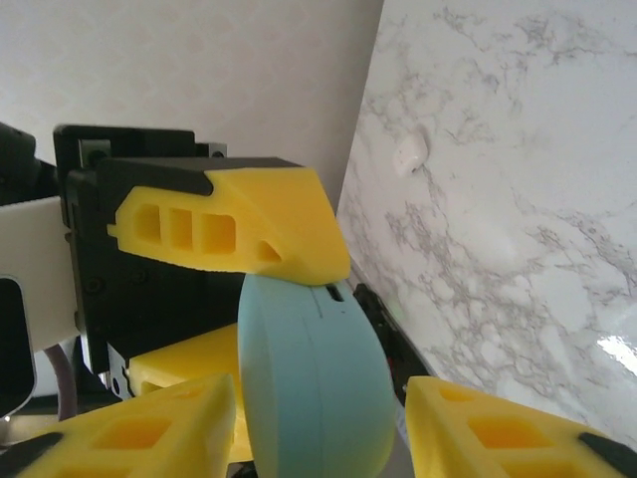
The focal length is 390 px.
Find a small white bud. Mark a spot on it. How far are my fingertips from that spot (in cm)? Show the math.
Where the fingertips would meet: pixel (324, 386), depth ≈ 9.4 cm
Small white bud: pixel (408, 151), depth ≈ 48.8 cm
Forward = object depth − fingertip depth = 48.8 − 9.4 = 39.4 cm
Right of the fingertips ≈ 11.0 cm
Down from the fingertips ≈ -14.5 cm
Straight-line distance = √(forward² + right² + down²) = √(39.4² + 11.0² + (-14.5)²) = 43.4 cm
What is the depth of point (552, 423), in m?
0.067
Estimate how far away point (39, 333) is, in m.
0.126
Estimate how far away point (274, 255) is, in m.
0.091
